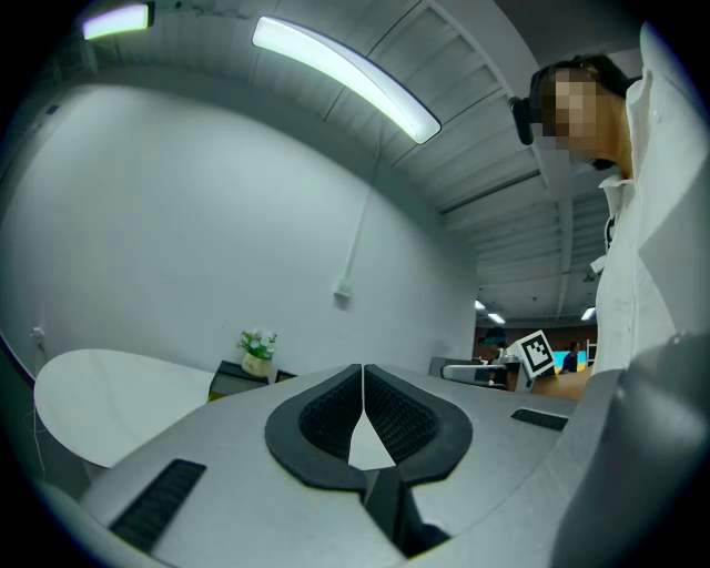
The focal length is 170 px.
the box at 239,381 distance from viewpoint = 0.498 m
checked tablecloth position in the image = not visible
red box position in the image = not visible
